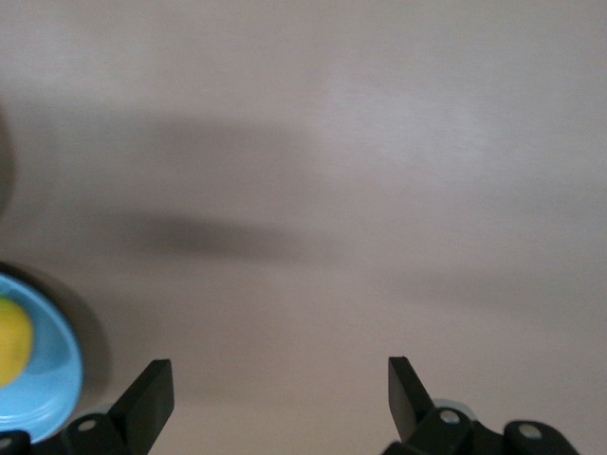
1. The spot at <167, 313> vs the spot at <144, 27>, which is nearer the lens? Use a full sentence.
Between the spot at <167, 313> and the spot at <144, 27>, the lens is nearest to the spot at <144, 27>.
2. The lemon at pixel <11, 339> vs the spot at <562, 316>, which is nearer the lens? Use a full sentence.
Between the lemon at pixel <11, 339> and the spot at <562, 316>, the lens is nearest to the lemon at pixel <11, 339>.
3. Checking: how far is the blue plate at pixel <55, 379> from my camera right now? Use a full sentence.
The distance between the lens and the blue plate at pixel <55, 379> is 36.4 cm.
